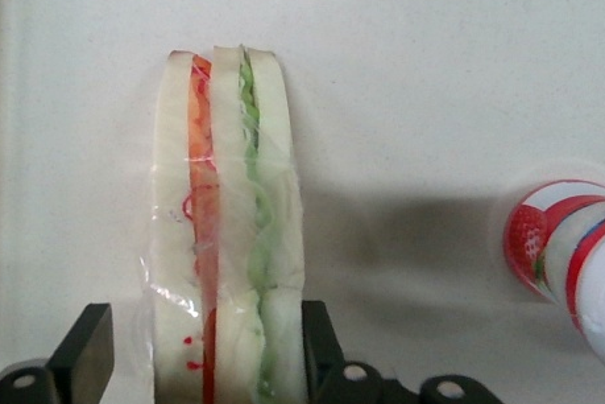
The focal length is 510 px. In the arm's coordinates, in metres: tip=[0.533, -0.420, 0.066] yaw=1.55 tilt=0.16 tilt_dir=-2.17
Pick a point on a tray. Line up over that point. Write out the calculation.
Tray: pixel (464, 69)
Where the gripper would land: (200, 299)
Offset right in the picture ≈ 0.098 m
Offset up in the picture ≈ 0.074 m
Picture right, in the arm's axes = (cos(yaw), sin(yaw)) = (cos(1.55), sin(1.55)) = (0.021, 1.000)
Picture up, in the arm's axes = (-sin(yaw), cos(yaw)) = (-1.000, 0.021)
Move = offset right × picture right + offset up × picture up = 0.098 × (0.021, 1.000) + 0.074 × (-1.000, 0.021) = (-0.072, 0.100) m
Goal = tip + move = (0.533, -0.420) + (-0.072, 0.100) = (0.461, -0.320) m
Length of the move = √((-0.072)² + 0.100²) = 0.123 m
Lined up already (within 0.02 m)? 0.123 ≥ 0.02, so no
